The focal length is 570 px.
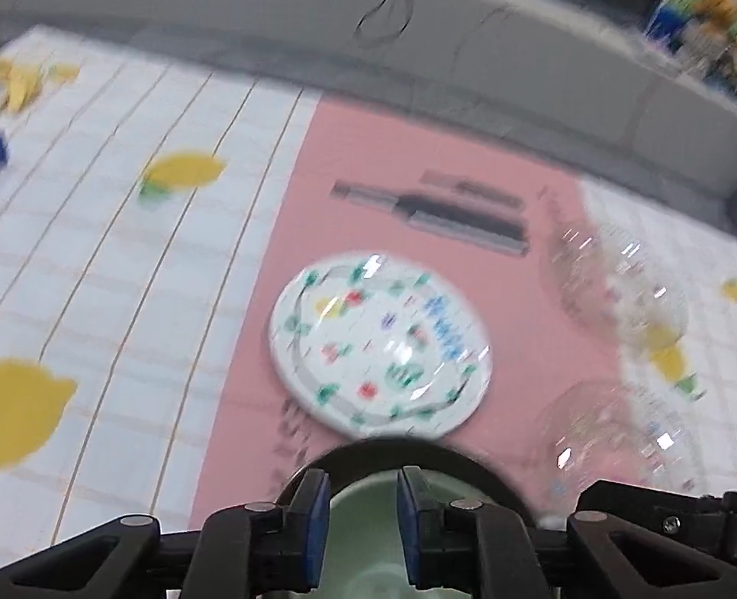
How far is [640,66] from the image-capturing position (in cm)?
132.5

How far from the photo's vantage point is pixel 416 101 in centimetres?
138.5

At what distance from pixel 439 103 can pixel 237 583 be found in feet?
4.801

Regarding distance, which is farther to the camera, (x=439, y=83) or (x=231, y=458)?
(x=439, y=83)

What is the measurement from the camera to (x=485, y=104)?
1.474m

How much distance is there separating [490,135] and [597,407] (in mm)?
1111

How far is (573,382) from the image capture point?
0.392m

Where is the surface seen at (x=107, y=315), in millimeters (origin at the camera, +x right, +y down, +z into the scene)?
(-165, 8, 333)

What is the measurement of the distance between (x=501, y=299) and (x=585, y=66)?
48.12 inches

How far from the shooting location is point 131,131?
454 millimetres

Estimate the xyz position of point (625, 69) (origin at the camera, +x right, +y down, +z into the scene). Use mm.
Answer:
(687, -634, 1340)

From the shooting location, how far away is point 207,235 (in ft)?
1.301

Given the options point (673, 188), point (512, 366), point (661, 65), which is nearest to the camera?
point (512, 366)

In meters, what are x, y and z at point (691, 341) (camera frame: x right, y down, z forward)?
(0.296, 0.033, 0.462)

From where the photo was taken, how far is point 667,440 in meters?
0.380

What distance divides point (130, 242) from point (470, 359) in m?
0.248

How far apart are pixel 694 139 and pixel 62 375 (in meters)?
1.702

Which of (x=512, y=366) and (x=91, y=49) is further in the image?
(x=91, y=49)

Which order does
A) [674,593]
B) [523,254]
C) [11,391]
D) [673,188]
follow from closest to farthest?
1. [674,593]
2. [11,391]
3. [523,254]
4. [673,188]

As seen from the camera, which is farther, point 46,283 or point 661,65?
point 661,65

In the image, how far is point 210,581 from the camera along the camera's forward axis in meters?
0.071

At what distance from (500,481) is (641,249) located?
39.4 centimetres

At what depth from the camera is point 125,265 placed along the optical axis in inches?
14.23
